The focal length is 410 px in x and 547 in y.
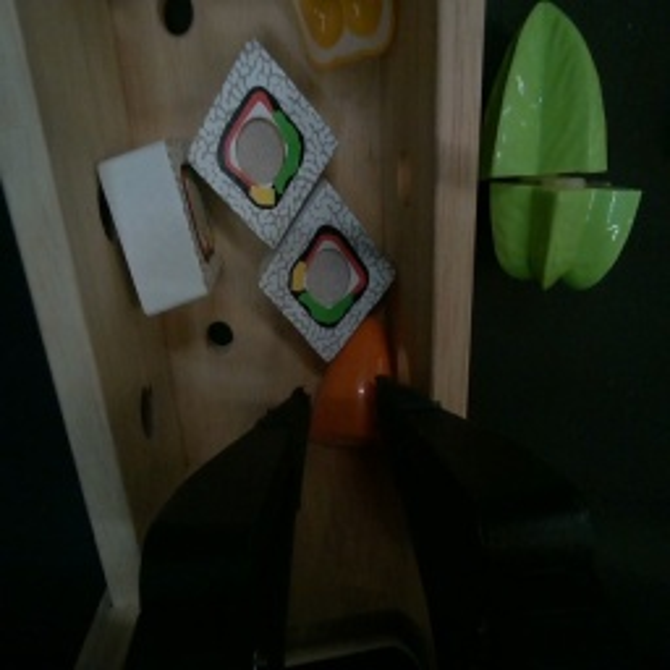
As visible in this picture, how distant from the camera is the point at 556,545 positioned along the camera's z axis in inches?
2.80

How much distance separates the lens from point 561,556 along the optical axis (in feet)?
0.23

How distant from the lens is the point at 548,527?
0.07 m

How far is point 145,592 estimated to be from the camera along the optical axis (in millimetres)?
69

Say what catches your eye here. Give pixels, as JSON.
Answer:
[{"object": "white block", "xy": [158, 226]}, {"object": "light wooden tray", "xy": [79, 341]}]

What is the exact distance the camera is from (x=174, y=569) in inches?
2.72
